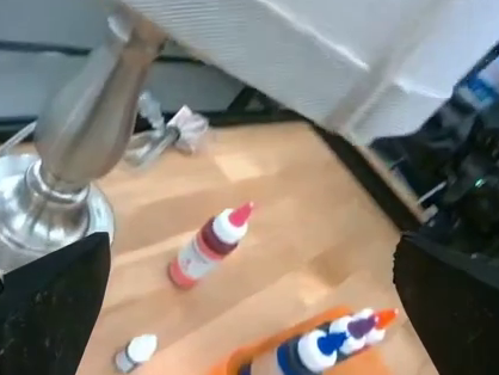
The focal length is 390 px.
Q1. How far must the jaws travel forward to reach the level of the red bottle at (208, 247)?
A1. Looks like 8.2 in.

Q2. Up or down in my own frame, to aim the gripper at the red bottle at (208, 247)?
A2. You'd move down.

